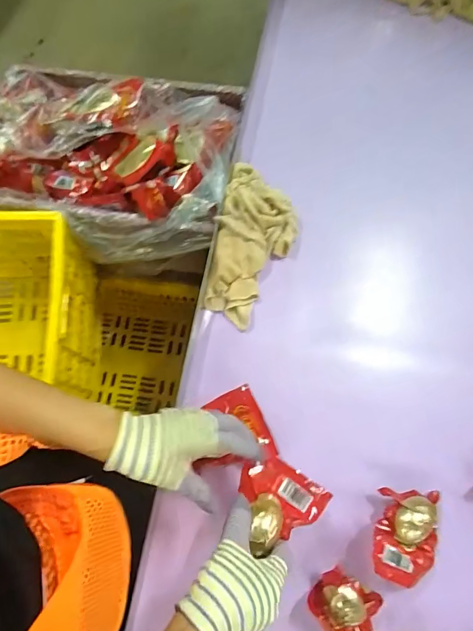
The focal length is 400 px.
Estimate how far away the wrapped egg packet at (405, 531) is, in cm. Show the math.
Opposite edges: (410, 490), (403, 587)
True span: about 11.3 cm
Apparent span = sqrt((410 - 403)^2 + (587 - 490)^2) = 97 px
Distance = focal length * true span / apparent span = 400 * 11.3 / 97 = 46.6 cm
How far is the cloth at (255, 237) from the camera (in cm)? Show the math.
Opposite edges: (258, 171), (211, 311)
True span: about 21.7 cm
Apparent span = sqrt((258 - 211)^2 + (311 - 171)^2) = 148 px
Distance = focal length * true span / apparent span = 400 * 21.7 / 148 = 58.6 cm
